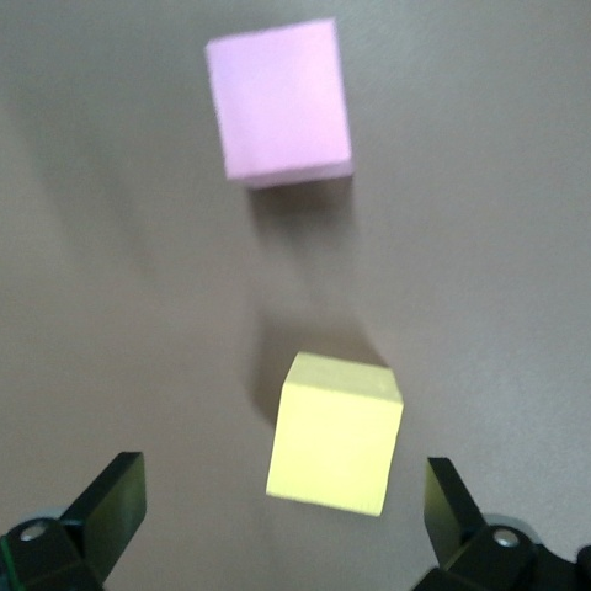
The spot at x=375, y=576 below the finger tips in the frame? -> Yes.
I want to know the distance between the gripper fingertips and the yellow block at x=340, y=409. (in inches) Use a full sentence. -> From the end effector fingertips to the yellow block at x=340, y=409 it is 2.8 in.
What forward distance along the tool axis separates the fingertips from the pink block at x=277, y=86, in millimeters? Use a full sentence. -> Projected onto the approach axis, the distance from the fingertips to the pink block at x=277, y=86 comes to 66 mm.
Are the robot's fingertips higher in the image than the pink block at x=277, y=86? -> No.
